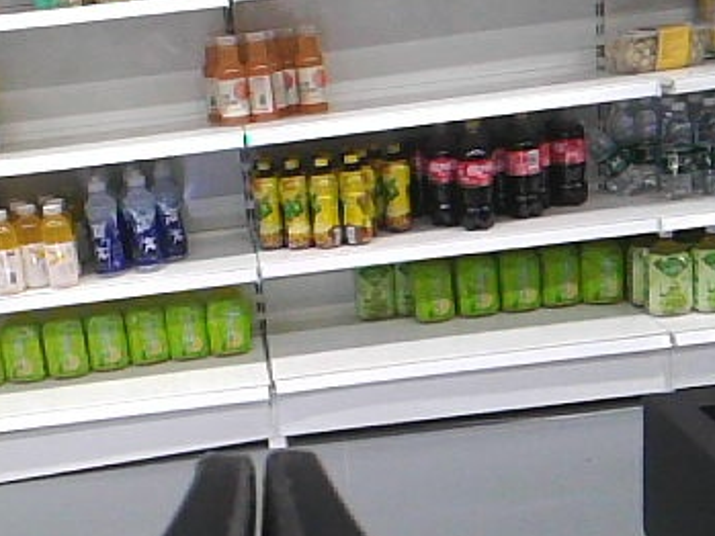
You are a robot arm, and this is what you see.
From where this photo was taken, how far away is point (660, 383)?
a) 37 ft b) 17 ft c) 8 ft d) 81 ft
c) 8 ft
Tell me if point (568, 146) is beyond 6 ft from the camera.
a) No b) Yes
b) Yes
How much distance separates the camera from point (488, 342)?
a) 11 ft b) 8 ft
b) 8 ft
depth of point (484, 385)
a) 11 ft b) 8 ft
b) 8 ft
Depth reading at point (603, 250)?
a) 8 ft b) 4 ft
a) 8 ft
